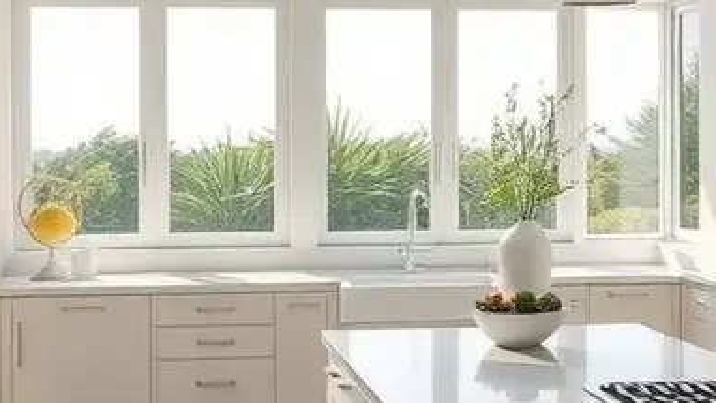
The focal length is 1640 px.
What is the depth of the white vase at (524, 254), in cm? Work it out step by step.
Endpoints: (524, 220), (524, 294)
Physical size ≈ 20.2 cm
Size in the image = 294 - 220 = 74 px
Distance = focal length × physical size / size in the image = 1640 × 20.2 / 74 = 447.7 cm
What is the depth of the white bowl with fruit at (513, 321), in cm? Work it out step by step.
Endpoints: (473, 317), (562, 320)
Physical size ≈ 24.1 cm
Size in the image = √((562 - 473)² + (320 - 317)²) = 89 px
Distance = focal length × physical size / size in the image = 1640 × 24.1 / 89 = 444.1 cm
